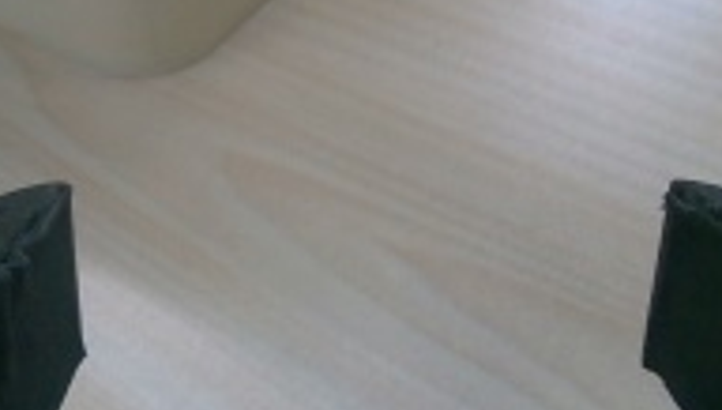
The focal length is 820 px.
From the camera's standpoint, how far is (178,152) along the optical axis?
0.209 m

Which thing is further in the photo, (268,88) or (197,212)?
(268,88)

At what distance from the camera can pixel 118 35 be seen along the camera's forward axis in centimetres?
20.9

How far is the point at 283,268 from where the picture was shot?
191 millimetres

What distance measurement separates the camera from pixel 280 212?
200 mm

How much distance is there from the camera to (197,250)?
193 mm

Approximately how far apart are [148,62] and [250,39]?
0.104 feet

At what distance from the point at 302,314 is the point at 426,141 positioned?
0.059 metres

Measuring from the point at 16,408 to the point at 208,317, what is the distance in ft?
0.347

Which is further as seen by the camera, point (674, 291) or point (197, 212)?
point (197, 212)

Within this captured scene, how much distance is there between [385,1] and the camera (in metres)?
0.244

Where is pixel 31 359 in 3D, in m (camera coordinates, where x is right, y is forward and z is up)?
(-0.033, 0.080, -0.016)

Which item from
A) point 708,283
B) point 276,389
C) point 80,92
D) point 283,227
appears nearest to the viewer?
point 708,283

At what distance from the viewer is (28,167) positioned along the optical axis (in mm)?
205

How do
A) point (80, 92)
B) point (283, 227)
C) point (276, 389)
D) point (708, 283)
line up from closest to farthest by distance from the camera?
1. point (708, 283)
2. point (276, 389)
3. point (283, 227)
4. point (80, 92)

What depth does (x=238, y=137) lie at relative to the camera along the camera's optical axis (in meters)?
0.212

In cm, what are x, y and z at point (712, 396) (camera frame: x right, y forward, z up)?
(3.6, 8.9, -2.0)

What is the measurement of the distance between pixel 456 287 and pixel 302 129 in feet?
0.193

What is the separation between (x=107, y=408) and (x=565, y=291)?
105mm

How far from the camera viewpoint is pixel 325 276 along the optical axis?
0.625 feet

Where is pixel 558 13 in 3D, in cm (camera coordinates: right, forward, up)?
(5.7, 24.4, 5.7)

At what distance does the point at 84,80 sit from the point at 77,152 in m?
0.026

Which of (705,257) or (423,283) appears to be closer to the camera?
(705,257)
